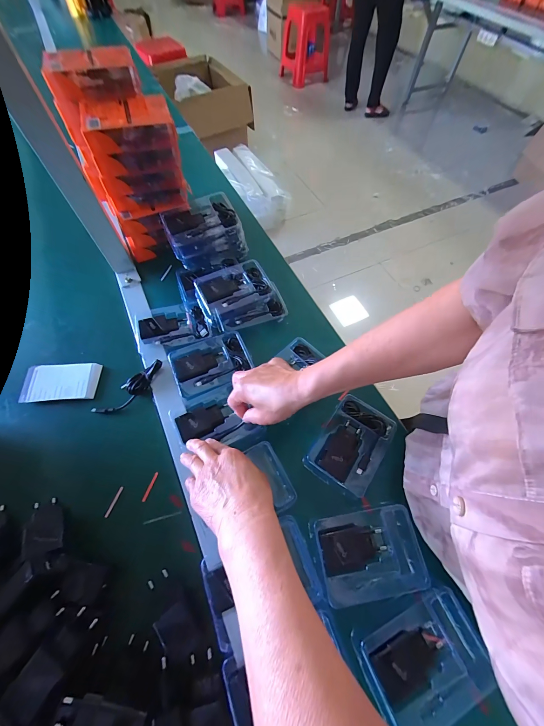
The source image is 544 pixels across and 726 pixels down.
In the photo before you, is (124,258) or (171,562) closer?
(171,562)

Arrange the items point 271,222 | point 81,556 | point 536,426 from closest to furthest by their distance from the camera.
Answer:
point 536,426 → point 81,556 → point 271,222

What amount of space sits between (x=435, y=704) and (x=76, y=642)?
0.37 m

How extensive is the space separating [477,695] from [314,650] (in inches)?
9.93

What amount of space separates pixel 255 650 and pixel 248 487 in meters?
0.11

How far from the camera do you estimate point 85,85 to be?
0.42 meters

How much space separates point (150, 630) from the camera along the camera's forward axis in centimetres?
30.7

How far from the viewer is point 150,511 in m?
0.38

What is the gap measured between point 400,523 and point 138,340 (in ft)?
1.57

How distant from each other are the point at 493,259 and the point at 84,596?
50.9 centimetres

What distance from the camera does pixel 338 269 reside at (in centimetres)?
159.4

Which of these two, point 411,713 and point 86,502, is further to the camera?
point 86,502

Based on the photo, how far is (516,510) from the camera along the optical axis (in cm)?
14.2

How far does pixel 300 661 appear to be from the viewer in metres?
0.17

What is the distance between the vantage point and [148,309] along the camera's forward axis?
1.627 ft

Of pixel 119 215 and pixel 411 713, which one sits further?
pixel 119 215

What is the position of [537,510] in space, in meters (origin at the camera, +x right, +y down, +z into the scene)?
(0.131, 0.073, 0.136)

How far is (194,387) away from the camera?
426 millimetres

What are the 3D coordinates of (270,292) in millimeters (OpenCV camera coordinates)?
(-2, -124, 487)

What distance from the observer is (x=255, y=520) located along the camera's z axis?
0.24 meters

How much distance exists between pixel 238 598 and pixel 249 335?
0.35 metres

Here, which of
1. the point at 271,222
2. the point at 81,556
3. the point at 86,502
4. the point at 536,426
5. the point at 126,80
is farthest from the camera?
the point at 271,222

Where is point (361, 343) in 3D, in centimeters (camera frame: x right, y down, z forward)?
(9.5, -2.1, 29.3)
